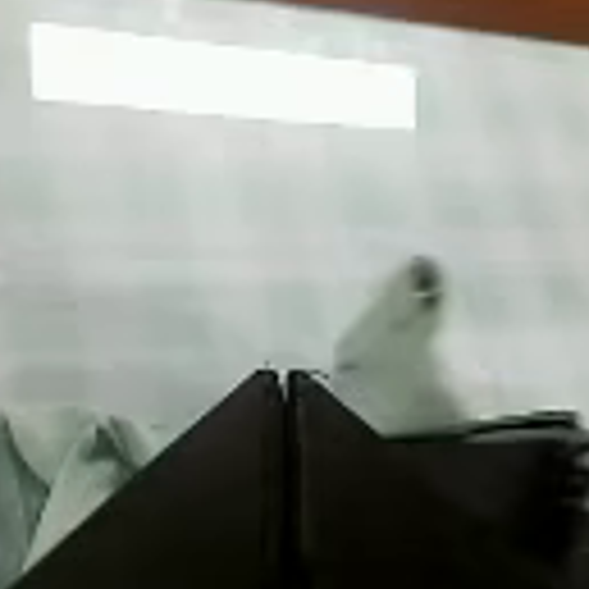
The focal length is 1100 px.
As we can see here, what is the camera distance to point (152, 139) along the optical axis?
649 mm

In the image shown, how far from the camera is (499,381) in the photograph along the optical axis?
70.5 centimetres

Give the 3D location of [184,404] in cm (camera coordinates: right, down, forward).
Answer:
(-5.9, 5.9, 59.2)

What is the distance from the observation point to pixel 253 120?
0.693 meters

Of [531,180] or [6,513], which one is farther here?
[531,180]

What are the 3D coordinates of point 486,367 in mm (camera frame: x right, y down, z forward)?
(123, 47, 704)

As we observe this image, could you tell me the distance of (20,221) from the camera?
58.6 cm

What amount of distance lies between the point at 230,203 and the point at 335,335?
0.101 metres

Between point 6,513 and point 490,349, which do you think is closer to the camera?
point 6,513

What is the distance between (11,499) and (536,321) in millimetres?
376

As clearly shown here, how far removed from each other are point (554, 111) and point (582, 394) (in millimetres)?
237

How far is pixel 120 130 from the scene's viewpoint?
0.641 meters

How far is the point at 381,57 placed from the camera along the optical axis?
0.774m

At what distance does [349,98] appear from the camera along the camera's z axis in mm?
742

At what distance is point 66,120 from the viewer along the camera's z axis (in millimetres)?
624

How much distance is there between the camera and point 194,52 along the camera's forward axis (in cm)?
69.1

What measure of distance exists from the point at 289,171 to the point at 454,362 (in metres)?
0.159

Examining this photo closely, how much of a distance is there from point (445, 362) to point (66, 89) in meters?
0.285

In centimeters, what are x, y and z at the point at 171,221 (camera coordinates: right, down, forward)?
(-7.1, -4.2, 63.3)

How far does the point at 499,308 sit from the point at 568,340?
2.25 inches

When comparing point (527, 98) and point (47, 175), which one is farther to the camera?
point (527, 98)
